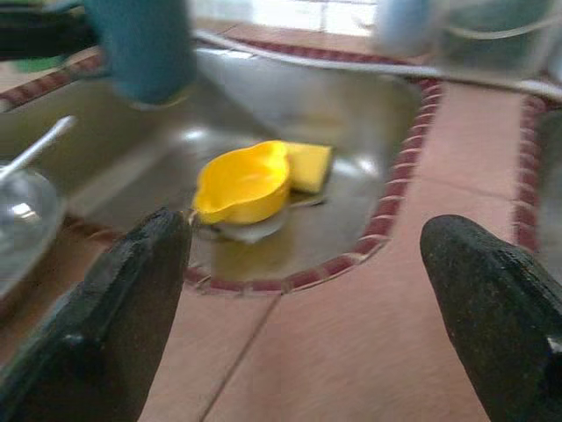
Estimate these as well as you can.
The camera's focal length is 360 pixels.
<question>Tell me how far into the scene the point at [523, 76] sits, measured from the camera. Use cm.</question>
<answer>31.9 centimetres</answer>
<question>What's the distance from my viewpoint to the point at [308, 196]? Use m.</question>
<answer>0.468 metres</answer>
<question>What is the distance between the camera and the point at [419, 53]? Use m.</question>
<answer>0.395 metres</answer>
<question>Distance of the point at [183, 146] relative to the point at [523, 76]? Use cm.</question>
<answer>44.5 centimetres</answer>
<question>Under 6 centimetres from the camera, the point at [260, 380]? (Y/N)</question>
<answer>N</answer>
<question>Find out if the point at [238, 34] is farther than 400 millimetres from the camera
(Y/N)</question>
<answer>Y</answer>
